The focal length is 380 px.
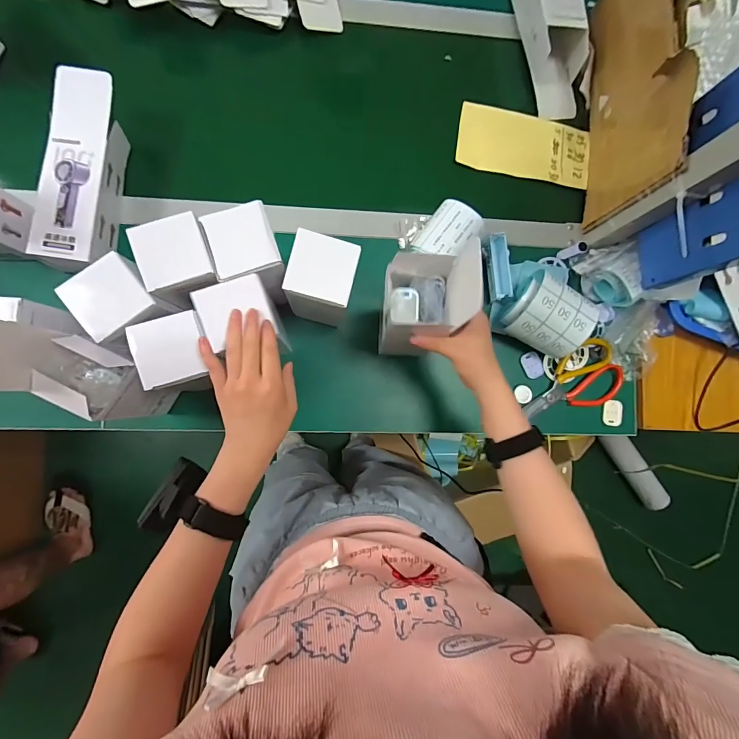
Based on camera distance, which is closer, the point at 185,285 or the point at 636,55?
the point at 185,285

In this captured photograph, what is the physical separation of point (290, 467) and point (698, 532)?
1.47 metres

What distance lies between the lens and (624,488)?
4.647 feet

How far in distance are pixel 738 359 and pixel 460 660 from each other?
714mm

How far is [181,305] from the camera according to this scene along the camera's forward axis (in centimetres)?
41.6

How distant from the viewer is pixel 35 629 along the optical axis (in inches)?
43.18

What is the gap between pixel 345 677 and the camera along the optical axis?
20.1 centimetres

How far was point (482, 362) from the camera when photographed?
0.43 m

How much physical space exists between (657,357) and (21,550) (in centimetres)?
154.2

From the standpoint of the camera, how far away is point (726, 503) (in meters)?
1.31

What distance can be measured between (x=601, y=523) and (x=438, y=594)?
136.1 cm

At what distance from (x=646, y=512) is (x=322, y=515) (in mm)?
1472

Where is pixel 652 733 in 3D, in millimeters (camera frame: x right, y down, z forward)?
(103, 132, 140)

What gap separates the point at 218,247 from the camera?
0.41 meters

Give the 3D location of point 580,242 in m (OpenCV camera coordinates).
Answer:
(0.334, -0.201, 0.610)

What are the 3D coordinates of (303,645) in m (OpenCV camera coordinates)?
(-0.038, 0.158, 0.221)

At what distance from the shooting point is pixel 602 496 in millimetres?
1486

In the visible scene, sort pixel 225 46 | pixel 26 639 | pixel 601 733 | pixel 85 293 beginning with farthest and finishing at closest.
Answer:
pixel 26 639 > pixel 225 46 > pixel 85 293 > pixel 601 733

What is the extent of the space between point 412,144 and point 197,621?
0.79 m

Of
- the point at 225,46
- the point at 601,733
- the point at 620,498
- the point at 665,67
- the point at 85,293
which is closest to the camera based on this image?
the point at 601,733

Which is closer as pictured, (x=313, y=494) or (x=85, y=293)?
(x=85, y=293)

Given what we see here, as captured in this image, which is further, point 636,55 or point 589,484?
point 589,484

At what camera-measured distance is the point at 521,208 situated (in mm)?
668
